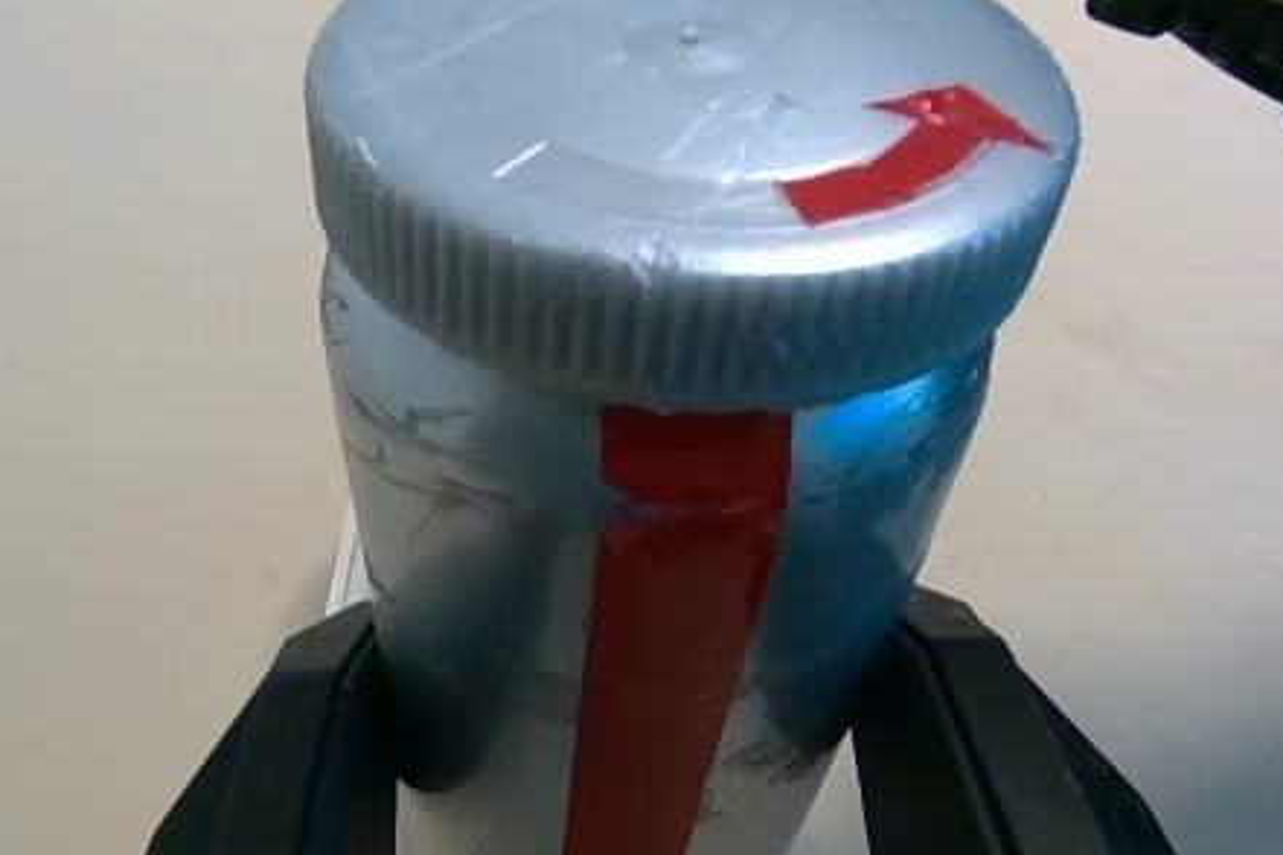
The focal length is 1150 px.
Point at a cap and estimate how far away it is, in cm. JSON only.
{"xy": [667, 158], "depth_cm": 6.8}
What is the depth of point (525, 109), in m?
0.071
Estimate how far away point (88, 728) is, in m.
0.262
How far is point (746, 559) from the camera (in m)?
0.079
